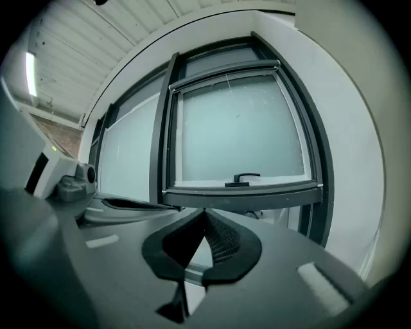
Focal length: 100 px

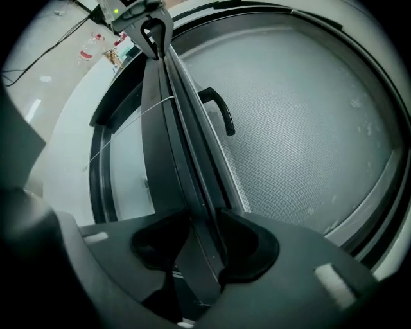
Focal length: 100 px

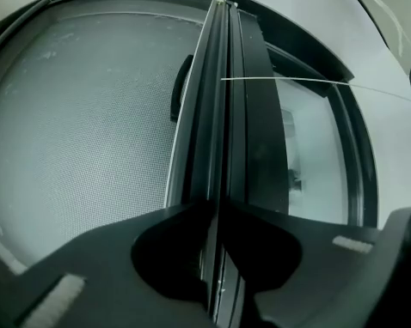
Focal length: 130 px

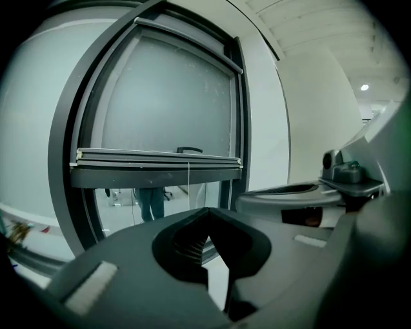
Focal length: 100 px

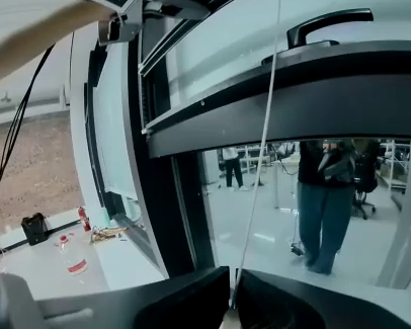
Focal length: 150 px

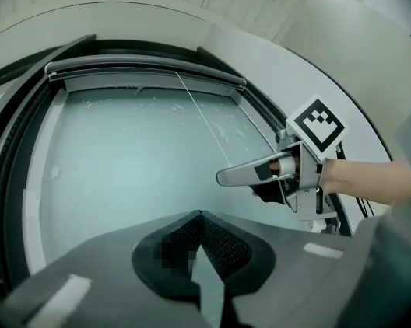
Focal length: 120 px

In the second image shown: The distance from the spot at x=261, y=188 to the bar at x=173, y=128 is 15.1 cm.
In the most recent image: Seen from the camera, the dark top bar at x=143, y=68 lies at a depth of 33.0 cm.
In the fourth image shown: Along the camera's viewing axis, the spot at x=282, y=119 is 52.8 cm out.
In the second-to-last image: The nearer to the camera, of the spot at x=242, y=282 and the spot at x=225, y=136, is the spot at x=242, y=282.
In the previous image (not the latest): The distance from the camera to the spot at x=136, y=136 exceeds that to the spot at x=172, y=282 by 45.9 cm.
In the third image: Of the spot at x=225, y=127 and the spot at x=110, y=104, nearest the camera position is the spot at x=225, y=127.
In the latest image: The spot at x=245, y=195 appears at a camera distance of 32.9 cm.
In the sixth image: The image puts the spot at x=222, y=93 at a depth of 63.3 cm.
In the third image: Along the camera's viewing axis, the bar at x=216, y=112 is 11.7 cm out.
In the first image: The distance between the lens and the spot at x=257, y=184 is 55.8 cm.
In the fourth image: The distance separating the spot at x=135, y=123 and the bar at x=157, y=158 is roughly 21.9 cm.
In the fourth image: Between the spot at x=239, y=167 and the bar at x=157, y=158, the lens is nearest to the bar at x=157, y=158.
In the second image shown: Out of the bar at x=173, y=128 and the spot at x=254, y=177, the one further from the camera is the spot at x=254, y=177.
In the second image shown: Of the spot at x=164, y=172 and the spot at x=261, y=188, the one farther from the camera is the spot at x=261, y=188.
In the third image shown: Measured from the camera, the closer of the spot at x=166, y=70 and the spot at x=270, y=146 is the spot at x=270, y=146.
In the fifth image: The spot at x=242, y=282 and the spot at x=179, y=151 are 33.8 cm apart.
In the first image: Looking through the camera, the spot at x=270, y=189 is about 47.8 cm away.
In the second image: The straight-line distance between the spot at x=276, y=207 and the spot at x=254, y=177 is 6.6 cm.
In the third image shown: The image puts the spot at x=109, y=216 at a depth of 16.5 cm.
